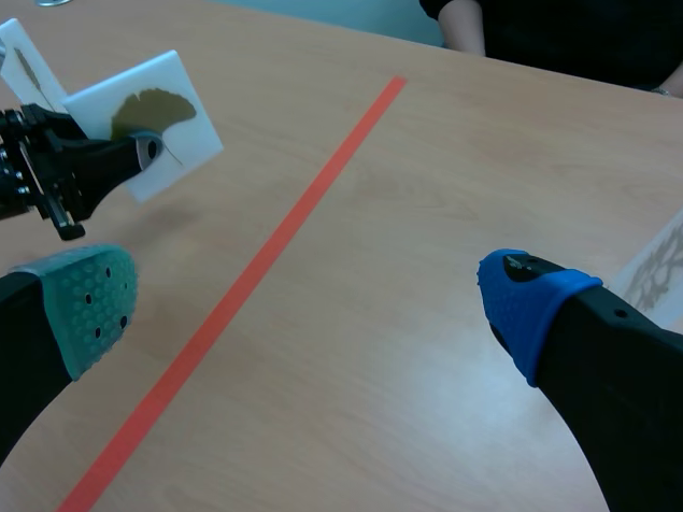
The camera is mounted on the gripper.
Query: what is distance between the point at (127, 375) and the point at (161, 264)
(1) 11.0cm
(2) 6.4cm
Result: (1)
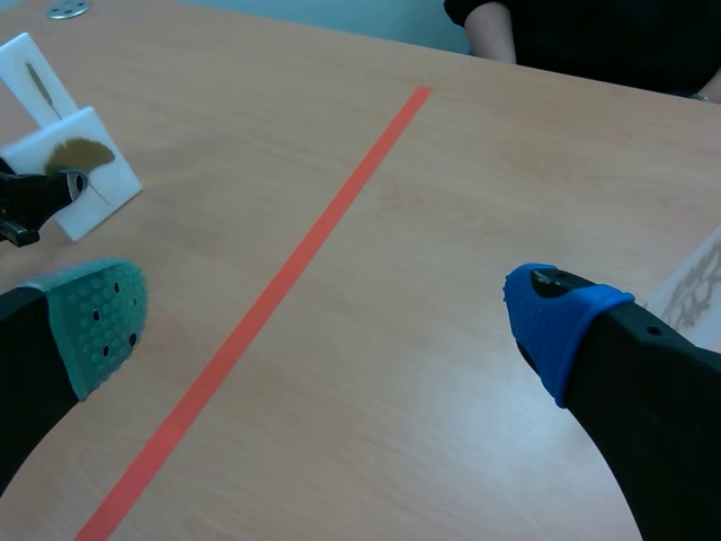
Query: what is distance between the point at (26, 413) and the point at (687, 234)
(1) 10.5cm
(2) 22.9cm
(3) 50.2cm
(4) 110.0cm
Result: (3)
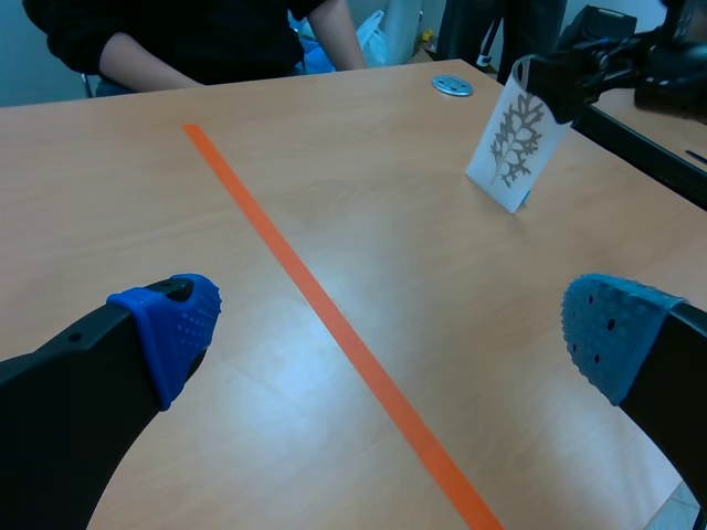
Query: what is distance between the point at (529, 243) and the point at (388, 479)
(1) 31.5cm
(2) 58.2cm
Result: (1)
